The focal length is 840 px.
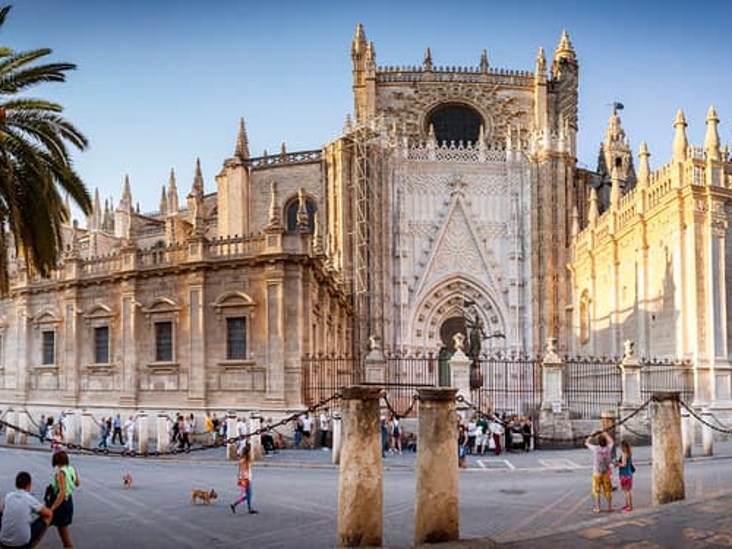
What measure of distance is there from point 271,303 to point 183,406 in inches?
159

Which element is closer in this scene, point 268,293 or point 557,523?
point 557,523

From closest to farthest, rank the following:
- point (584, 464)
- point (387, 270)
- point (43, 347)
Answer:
point (584, 464) → point (43, 347) → point (387, 270)

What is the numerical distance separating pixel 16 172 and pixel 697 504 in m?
11.3

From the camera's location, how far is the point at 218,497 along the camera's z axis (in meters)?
13.7

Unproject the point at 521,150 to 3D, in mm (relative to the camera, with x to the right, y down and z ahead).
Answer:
(6972, -5561, 37495)

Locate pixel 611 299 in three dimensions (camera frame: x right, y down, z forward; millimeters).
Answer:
(9301, 944, 31795)

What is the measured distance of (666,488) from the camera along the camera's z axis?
37.1 feet

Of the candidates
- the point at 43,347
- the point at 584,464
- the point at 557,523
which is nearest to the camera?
the point at 557,523

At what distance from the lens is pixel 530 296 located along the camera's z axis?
119 ft

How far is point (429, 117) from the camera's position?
39.9m

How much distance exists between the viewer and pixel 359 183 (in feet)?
118

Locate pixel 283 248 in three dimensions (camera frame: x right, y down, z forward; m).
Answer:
(-2.33, -0.74, 23.75)

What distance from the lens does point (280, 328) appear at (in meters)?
23.4

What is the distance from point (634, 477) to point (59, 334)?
19.4m

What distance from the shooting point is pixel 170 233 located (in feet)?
131

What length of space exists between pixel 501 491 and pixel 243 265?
12.2 m

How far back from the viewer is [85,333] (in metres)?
27.0

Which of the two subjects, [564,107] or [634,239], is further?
[564,107]

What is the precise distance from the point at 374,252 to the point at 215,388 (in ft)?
43.4

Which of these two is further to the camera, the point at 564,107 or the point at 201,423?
the point at 564,107

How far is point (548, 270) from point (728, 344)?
12.6 meters

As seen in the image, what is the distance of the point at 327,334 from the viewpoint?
2946 cm
